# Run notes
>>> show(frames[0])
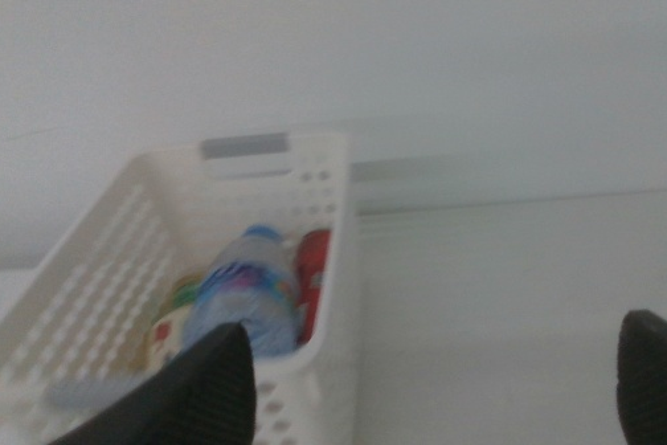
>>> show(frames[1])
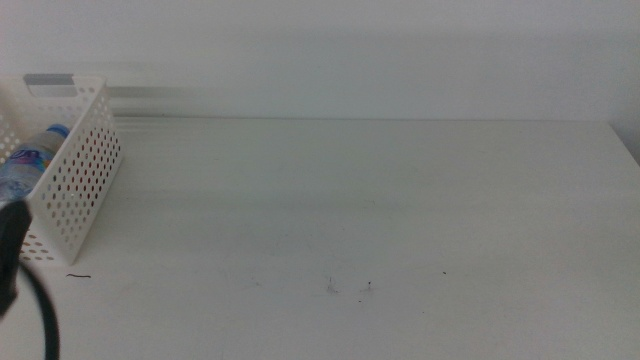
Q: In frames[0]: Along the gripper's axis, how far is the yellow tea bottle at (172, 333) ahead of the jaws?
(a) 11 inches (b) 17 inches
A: a
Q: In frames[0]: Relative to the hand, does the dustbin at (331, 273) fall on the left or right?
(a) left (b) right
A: a
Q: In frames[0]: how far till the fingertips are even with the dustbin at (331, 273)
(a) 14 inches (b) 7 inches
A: b
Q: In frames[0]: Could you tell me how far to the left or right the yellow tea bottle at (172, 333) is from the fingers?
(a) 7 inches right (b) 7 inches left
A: b
